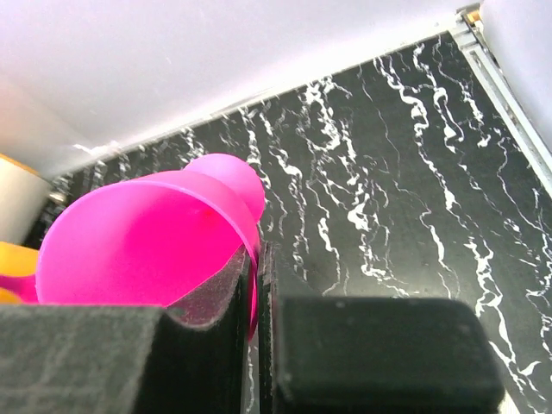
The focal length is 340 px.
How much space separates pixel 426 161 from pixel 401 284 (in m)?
0.185

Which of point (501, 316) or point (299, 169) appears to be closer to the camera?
point (501, 316)

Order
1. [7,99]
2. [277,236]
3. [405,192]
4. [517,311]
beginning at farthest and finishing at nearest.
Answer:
[7,99] → [277,236] → [405,192] → [517,311]

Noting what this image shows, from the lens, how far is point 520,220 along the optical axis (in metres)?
0.423

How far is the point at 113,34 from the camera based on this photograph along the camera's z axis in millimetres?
531

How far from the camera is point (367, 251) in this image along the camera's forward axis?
46.8 cm

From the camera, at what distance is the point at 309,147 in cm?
56.9

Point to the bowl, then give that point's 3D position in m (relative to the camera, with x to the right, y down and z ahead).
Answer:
[142, 250], at (-0.072, 0.021, 0.181)

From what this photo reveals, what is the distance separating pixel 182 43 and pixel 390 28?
363 mm

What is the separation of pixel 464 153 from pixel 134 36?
21.19 inches

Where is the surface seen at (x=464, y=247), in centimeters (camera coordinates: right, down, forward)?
(24.0, 4.8, 43.1)

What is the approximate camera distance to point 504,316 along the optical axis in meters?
0.388

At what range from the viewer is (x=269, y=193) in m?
0.558

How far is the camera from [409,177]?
492 mm

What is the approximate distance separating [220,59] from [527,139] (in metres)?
0.497

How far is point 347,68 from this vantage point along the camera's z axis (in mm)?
613

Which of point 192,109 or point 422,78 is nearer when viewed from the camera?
point 422,78

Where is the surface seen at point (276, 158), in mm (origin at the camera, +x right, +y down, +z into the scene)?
(0, -89, 582)
